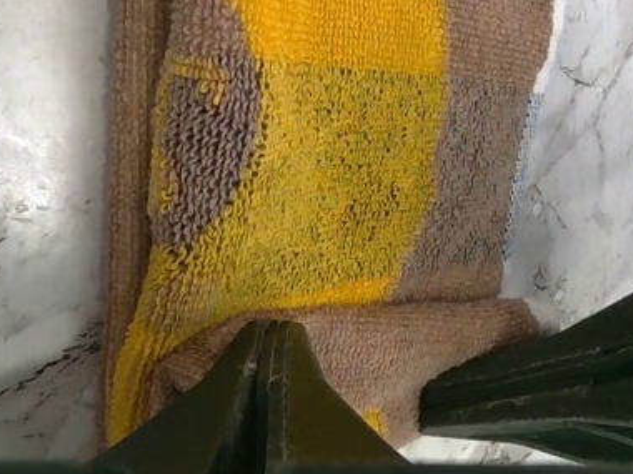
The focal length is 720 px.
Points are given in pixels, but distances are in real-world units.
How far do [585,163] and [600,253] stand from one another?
0.154ft

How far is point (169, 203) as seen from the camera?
0.124 metres

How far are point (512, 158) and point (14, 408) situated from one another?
136 mm

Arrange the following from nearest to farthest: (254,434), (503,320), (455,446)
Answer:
1. (254,434)
2. (503,320)
3. (455,446)

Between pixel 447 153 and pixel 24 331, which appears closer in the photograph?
pixel 24 331

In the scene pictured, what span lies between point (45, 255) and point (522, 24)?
127 millimetres

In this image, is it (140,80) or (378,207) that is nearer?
(140,80)

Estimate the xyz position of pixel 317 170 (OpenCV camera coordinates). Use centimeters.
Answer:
(0.0, -1.3, 14.4)

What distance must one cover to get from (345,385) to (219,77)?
0.075m

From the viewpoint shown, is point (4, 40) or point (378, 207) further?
point (378, 207)

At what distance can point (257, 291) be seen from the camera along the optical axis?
0.143m

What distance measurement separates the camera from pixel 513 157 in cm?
19.5

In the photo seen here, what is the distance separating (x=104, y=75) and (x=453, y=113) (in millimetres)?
83

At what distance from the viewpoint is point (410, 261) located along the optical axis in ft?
0.570

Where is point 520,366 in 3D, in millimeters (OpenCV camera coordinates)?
(49, 31, 175)

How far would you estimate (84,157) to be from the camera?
12.1cm

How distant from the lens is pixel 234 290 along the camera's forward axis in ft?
0.454

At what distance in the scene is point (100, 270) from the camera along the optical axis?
0.423ft

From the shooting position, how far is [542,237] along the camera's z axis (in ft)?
0.816

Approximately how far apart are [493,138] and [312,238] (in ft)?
0.206

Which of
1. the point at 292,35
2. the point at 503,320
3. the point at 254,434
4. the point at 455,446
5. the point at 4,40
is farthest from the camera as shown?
the point at 455,446

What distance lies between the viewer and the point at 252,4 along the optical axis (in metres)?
0.121

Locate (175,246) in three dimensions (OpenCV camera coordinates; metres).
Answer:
(-0.025, 0.002, 0.127)
